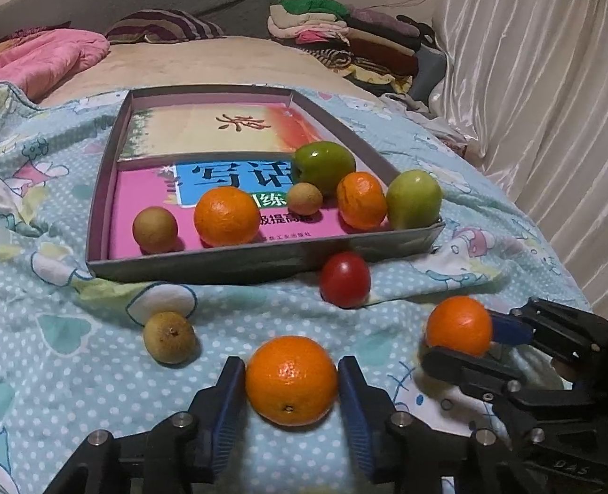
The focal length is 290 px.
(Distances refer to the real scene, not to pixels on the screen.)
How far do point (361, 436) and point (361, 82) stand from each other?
1.75m

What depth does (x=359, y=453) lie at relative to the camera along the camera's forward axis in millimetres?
69

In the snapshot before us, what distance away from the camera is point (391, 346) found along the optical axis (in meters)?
0.15

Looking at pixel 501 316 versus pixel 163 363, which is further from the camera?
pixel 501 316

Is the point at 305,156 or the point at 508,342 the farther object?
the point at 305,156

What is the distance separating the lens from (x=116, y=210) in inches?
6.50

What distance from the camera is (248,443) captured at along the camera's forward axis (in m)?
0.09

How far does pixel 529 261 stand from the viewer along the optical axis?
9.97 inches

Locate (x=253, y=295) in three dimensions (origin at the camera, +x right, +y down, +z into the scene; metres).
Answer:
(-0.024, 0.023, 0.133)

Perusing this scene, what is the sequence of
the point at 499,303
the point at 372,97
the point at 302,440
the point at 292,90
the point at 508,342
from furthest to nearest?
1. the point at 372,97
2. the point at 292,90
3. the point at 499,303
4. the point at 508,342
5. the point at 302,440

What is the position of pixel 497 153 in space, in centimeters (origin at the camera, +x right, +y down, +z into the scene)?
(103.3, -54.4, 125.2)

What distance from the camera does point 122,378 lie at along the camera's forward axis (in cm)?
9.2

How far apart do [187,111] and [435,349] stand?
12.82 inches

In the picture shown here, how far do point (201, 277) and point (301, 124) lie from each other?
0.839 ft

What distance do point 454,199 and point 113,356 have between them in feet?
1.13

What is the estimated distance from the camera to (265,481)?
8.4cm

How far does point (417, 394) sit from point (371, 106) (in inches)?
21.21

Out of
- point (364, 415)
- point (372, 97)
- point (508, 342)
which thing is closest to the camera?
point (364, 415)

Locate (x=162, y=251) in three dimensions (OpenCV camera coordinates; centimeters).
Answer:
(-7.4, 0.1, 13.9)

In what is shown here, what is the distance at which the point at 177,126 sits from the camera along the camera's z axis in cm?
25.3

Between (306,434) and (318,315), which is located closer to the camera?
(306,434)

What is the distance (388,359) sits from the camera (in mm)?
141

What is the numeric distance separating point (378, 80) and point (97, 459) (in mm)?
1861
